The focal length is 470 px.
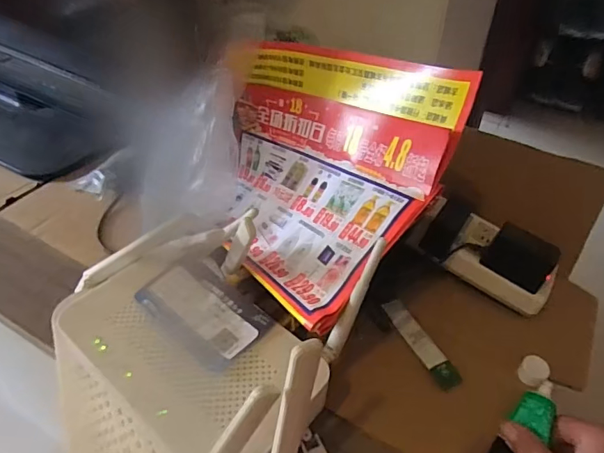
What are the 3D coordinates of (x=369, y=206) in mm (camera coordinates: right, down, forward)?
(55, -16, 374)

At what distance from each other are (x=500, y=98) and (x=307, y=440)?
1796mm

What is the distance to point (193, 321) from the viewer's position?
37.2 centimetres

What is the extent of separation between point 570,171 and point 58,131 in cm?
67.1

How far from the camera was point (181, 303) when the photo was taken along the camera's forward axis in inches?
15.13

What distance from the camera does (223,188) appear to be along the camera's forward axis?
0.472 meters

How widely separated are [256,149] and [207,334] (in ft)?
0.785

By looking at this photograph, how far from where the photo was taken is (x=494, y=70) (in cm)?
179.3

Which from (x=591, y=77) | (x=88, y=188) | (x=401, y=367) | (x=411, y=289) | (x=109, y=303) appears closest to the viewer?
(x=109, y=303)

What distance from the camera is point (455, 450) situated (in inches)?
14.57

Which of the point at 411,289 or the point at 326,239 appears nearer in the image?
the point at 326,239

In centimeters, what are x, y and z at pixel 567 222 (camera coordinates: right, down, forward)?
(28.4, -0.4, 48.5)

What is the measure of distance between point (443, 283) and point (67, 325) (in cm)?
34.1

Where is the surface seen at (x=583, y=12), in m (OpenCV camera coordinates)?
(1.030, -0.784, 1.627)

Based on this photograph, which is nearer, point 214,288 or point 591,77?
point 214,288

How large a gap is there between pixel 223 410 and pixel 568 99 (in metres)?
1.898

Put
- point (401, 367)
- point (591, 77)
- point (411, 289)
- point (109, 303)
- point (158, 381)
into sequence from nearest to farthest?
point (158, 381) → point (109, 303) → point (401, 367) → point (411, 289) → point (591, 77)

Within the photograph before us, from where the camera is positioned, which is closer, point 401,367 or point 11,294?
point 401,367

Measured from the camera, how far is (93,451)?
0.347m

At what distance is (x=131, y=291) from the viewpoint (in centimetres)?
38.9

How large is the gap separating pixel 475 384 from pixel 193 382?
0.785 ft

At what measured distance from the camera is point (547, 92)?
69.80 inches

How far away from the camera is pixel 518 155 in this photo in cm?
48.9
